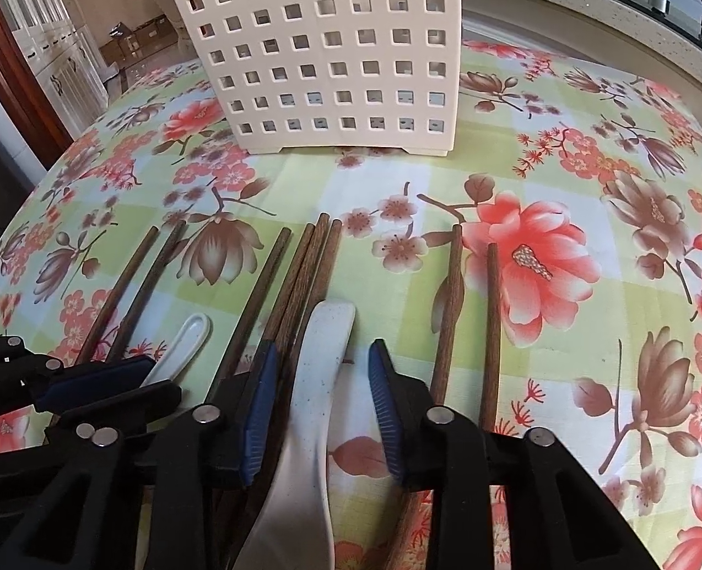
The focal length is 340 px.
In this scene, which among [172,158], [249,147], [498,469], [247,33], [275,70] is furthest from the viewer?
[172,158]

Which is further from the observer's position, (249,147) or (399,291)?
(249,147)

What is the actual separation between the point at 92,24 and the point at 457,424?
19.914 feet

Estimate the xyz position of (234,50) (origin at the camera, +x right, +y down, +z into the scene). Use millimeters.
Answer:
(-61, -128, 146)

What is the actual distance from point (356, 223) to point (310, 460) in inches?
4.53

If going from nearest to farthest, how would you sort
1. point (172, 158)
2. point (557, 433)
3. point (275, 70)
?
point (557, 433) → point (275, 70) → point (172, 158)

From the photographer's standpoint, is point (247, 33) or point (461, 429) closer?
point (461, 429)

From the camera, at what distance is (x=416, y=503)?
0.340ft

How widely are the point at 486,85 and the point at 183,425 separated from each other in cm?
31.3

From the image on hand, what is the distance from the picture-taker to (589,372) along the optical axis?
0.118m

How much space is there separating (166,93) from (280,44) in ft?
0.947

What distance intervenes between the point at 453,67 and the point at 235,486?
0.612 ft

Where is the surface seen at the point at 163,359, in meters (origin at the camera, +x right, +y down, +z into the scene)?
(-0.086, 0.036, 0.138)

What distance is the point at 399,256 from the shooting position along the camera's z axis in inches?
6.30

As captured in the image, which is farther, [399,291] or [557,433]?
[399,291]

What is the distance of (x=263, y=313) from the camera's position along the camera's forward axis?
5.99 inches

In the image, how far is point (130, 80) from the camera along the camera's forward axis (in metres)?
2.682

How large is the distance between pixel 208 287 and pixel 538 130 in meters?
0.243

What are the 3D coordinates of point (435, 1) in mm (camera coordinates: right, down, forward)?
(41, -125, 109)

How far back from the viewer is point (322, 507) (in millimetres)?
101

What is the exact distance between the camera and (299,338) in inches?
5.52

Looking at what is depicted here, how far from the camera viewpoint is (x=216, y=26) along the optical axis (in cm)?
13.1

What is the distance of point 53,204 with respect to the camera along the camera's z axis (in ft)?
0.796
